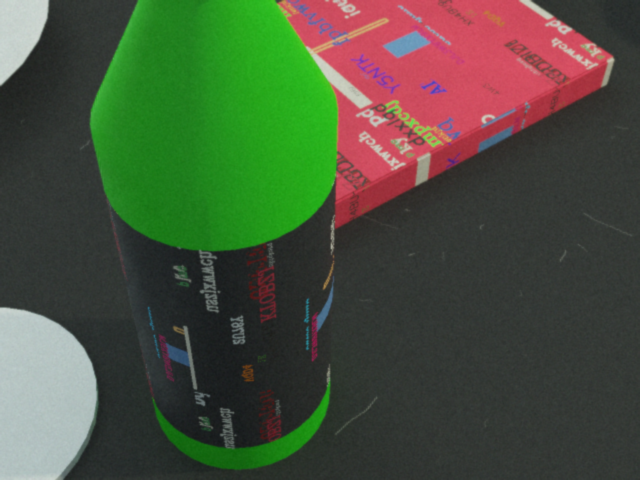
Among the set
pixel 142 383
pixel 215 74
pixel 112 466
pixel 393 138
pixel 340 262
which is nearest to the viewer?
pixel 215 74

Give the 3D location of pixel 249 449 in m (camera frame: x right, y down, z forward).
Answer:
(-0.024, 0.072, 0.320)

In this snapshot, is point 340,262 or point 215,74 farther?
point 340,262

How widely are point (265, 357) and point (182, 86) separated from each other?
9.7 centimetres

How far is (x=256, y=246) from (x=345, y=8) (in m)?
0.274

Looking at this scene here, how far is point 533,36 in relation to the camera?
47.3 centimetres

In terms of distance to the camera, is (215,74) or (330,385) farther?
(330,385)

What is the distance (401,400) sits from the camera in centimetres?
35.0

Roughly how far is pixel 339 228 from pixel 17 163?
0.502 feet

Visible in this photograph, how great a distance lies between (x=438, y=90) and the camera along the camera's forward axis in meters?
0.444

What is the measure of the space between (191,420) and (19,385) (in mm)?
78

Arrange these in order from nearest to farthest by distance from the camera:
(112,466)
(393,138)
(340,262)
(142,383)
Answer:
(112,466), (142,383), (340,262), (393,138)

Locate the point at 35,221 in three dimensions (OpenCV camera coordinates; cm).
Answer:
(-12.4, -0.8, 40.8)

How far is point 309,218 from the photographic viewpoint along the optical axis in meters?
0.251

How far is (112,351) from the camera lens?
0.363 m

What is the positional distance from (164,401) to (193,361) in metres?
0.039

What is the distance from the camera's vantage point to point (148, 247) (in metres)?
0.249

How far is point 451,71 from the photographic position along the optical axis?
454mm

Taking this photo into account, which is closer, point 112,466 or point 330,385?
point 112,466

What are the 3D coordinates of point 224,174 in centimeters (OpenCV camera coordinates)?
(-2.3, -1.6, 22.6)

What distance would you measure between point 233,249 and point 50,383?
0.141m

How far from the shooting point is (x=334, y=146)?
0.819 ft

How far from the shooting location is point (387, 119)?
0.430m
